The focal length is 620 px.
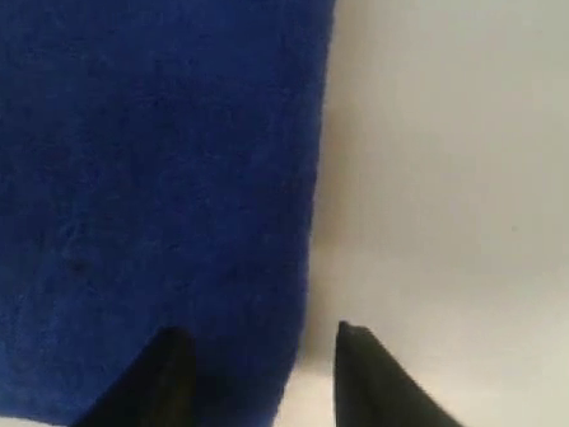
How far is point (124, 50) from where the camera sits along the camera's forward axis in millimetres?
115

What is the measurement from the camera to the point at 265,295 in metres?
0.121

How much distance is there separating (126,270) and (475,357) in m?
0.072

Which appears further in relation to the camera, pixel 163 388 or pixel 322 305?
pixel 322 305

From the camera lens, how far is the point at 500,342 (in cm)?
12.8

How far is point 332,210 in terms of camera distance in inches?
4.98

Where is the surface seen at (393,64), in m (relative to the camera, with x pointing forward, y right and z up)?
(0.121, 0.021, 0.029)

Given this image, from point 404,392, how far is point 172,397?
0.137 ft

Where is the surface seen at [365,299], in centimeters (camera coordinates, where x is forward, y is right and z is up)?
(12.9, 1.7, -1.8)

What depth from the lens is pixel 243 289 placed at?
4.78 inches

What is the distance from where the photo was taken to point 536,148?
122 mm

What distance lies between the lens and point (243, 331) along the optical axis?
0.123 meters

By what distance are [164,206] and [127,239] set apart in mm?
10

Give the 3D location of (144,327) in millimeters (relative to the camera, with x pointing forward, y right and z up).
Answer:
(124, -28, -23)

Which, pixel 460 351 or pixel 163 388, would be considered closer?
pixel 163 388

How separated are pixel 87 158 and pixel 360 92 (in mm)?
54

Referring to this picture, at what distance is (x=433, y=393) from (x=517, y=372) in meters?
0.046

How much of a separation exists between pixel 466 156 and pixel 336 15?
37mm

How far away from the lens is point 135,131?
117 mm

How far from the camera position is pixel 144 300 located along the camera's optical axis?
123mm
